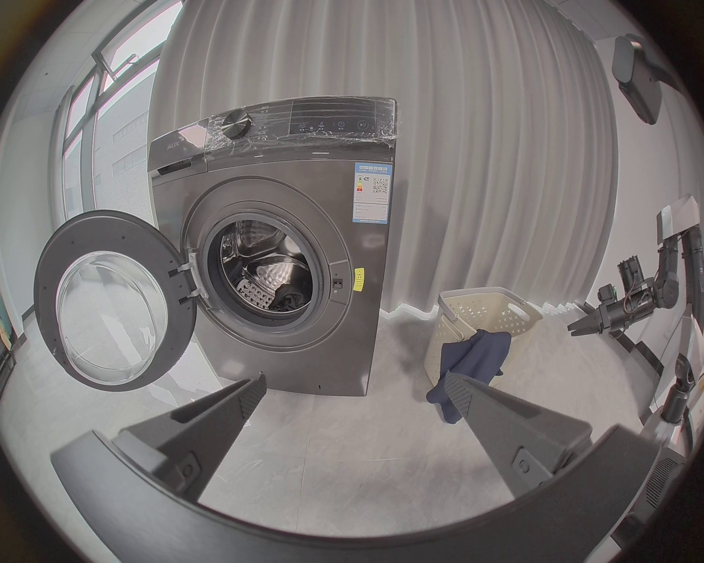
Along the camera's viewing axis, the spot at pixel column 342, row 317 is 0.453 m out.
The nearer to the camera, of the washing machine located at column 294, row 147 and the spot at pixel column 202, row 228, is the washing machine located at column 294, row 147.
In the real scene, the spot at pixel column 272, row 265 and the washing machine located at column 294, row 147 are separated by 0.519 m, point to point.
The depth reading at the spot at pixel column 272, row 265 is 0.727 m.
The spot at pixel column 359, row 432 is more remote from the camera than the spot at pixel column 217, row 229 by 0.142 m.
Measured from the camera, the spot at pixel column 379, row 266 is 0.391 m away.
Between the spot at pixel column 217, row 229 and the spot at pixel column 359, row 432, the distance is 0.697 m.
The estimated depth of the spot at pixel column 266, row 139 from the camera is 0.274 m.
